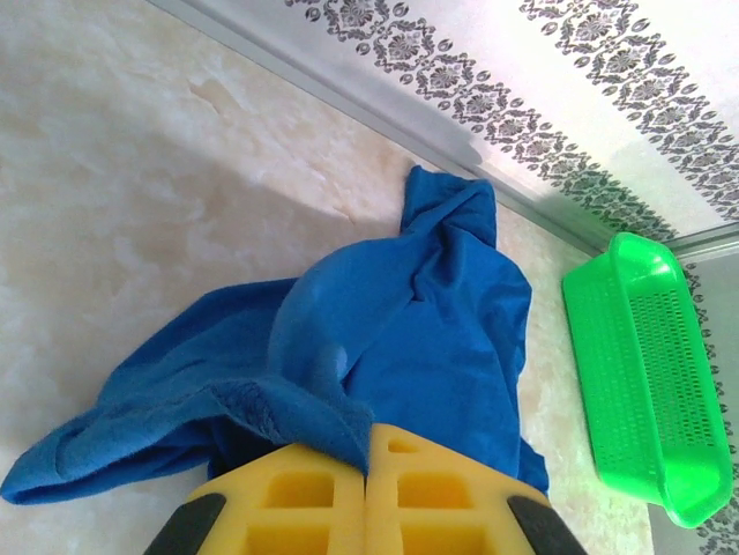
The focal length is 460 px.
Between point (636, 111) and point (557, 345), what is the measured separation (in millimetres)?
309

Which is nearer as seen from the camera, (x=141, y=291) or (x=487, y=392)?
(x=141, y=291)

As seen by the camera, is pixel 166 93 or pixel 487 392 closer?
pixel 166 93

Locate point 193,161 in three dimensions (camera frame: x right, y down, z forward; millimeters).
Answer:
(-133, -95, 358)

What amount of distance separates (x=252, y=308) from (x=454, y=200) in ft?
0.91

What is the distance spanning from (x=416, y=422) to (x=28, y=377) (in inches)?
11.63

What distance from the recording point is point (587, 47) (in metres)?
0.44

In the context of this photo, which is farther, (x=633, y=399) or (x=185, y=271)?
(x=633, y=399)

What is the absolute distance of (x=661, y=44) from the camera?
0.43m

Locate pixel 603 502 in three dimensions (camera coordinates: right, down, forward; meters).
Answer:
(0.327, 0.299, 0.608)

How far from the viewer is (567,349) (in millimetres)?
643

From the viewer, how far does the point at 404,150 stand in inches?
20.63

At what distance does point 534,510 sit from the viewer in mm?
61

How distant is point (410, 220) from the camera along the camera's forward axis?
48.7 centimetres

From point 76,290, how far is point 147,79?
17.5 cm

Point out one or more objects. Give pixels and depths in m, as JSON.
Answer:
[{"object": "t-shirt", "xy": [427, 335], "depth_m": 0.447}]

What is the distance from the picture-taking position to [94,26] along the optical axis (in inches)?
13.16

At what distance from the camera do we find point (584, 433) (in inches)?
24.43
